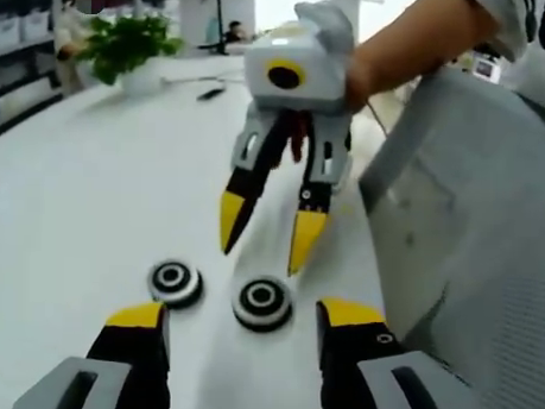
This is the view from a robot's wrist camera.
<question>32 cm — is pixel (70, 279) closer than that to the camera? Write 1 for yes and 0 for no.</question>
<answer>1</answer>
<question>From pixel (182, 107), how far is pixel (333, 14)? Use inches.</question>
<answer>Approximately 20.9 in</answer>
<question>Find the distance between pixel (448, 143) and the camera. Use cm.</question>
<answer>Approximately 21.8 cm</answer>
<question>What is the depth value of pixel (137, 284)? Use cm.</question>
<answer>Approximately 18.9 cm</answer>
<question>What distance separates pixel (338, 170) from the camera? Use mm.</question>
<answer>Approximately 184 mm</answer>
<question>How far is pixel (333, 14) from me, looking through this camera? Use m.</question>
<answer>Approximately 0.137 m</answer>
